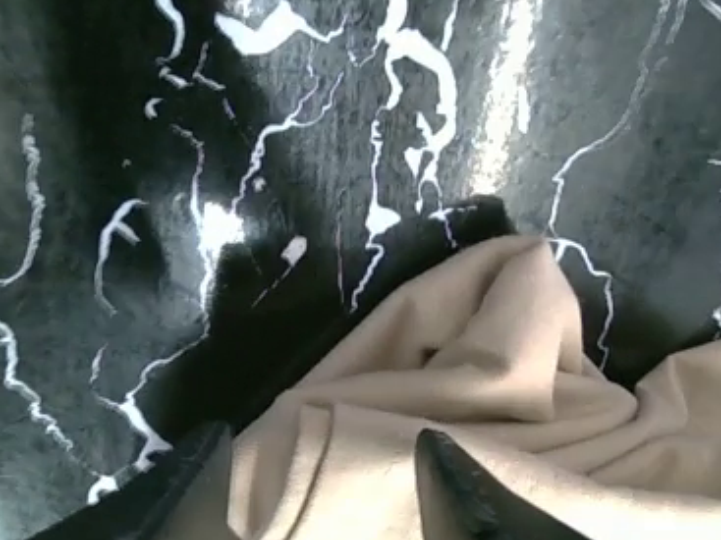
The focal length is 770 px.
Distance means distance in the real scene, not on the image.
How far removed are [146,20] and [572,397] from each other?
13.3 cm

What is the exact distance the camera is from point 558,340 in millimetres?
179

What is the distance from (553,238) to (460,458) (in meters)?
0.089

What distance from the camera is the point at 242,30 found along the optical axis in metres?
0.148

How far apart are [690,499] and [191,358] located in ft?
0.416

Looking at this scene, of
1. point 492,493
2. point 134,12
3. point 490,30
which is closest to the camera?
point 492,493

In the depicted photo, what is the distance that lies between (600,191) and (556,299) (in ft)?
0.114

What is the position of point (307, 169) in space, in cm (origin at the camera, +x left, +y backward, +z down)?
(1.1, -16.6, -2.1)

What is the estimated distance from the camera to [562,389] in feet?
0.635

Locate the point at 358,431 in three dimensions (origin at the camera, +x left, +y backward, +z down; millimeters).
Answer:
(0, -155, 33)

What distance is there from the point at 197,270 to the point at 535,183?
82mm

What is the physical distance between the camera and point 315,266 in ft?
0.583

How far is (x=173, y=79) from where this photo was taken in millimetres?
148

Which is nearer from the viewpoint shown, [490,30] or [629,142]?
[490,30]

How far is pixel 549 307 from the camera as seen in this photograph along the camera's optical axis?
0.570ft

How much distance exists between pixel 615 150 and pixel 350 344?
0.079m

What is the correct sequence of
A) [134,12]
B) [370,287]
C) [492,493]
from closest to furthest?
1. [492,493]
2. [134,12]
3. [370,287]

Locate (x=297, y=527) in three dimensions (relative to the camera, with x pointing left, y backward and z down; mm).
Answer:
(13, -156, 54)

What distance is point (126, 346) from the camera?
171 mm

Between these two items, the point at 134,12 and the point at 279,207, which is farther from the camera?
the point at 279,207

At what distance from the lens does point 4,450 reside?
17.4 cm

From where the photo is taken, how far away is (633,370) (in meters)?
0.232
